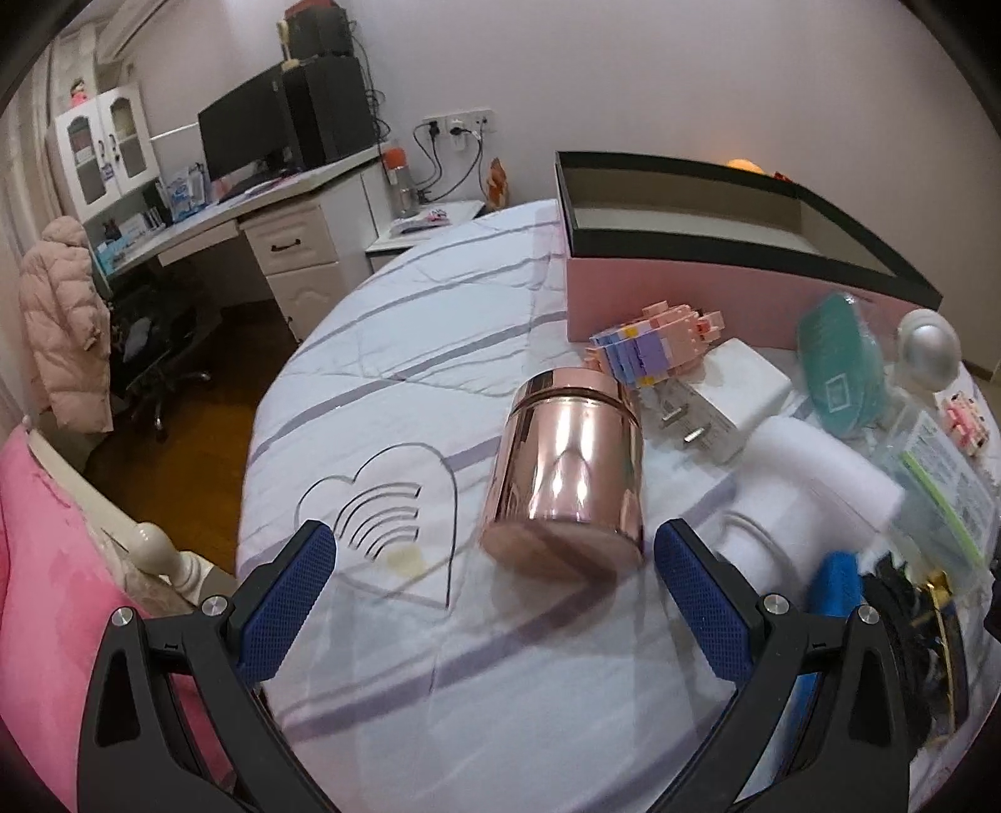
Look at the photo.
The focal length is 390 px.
The shiny rose-gold metal canister is at a depth of 9.3 cm.
The real width of the shiny rose-gold metal canister is roughly 4.2 cm.
